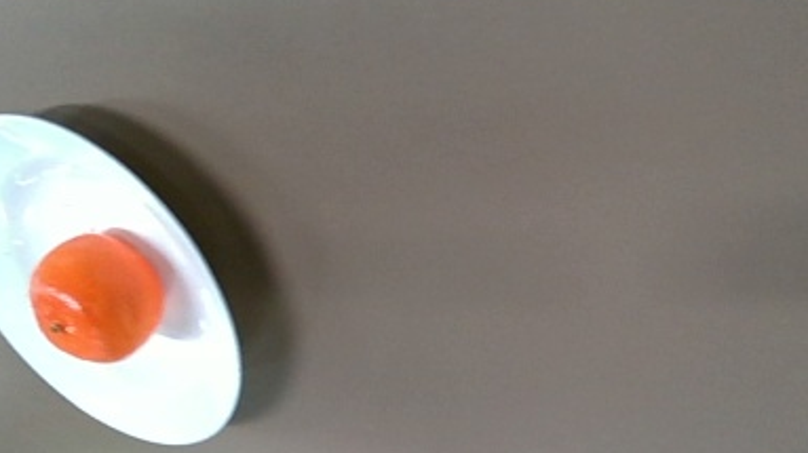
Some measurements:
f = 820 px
Point to the plate, then give the depth in cm.
Answer:
(182, 388), 51.8 cm
camera to the orange at (95, 298) distance pls
Give it in cm.
Answer:
45.0 cm
